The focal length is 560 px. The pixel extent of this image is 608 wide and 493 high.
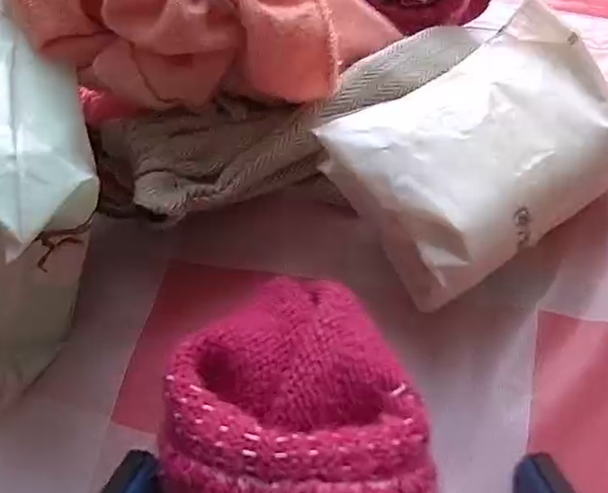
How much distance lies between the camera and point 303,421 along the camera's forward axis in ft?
0.318

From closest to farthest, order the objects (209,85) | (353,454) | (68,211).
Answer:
1. (353,454)
2. (68,211)
3. (209,85)

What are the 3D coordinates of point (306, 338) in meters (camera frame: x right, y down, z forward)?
(0.000, 0.017, 0.105)

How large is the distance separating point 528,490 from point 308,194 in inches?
4.42

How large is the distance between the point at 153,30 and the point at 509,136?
9.3 centimetres

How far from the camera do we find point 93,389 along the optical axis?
15.4 cm

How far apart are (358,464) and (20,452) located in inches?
4.65

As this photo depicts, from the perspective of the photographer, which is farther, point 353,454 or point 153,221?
point 153,221

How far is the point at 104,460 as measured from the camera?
0.460 ft

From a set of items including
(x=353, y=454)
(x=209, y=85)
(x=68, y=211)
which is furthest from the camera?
(x=209, y=85)

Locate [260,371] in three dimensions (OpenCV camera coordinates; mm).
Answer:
(-8, 24, 103)

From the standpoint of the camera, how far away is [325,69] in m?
0.139

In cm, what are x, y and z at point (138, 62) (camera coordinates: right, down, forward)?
(-4.3, -4.9, 13.5)

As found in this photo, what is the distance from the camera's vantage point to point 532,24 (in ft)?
0.493

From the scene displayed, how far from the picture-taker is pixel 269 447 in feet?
0.285

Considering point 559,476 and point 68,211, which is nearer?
point 559,476

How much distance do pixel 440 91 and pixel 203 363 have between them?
9.5 centimetres

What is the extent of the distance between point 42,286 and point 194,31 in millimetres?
75

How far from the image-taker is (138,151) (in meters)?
0.149

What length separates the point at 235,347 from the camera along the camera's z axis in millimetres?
107

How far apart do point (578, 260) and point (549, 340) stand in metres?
0.029

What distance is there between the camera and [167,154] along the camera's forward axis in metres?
0.151
